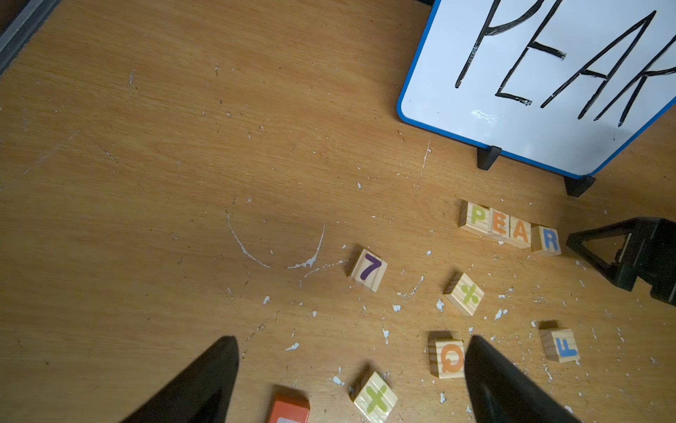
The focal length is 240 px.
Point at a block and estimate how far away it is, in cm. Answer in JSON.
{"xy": [463, 293], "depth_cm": 25.2}
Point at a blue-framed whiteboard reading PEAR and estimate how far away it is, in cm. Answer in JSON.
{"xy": [548, 80], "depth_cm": 26.5}
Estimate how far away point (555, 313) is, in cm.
28.4
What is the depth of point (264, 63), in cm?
30.0
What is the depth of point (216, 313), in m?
0.206
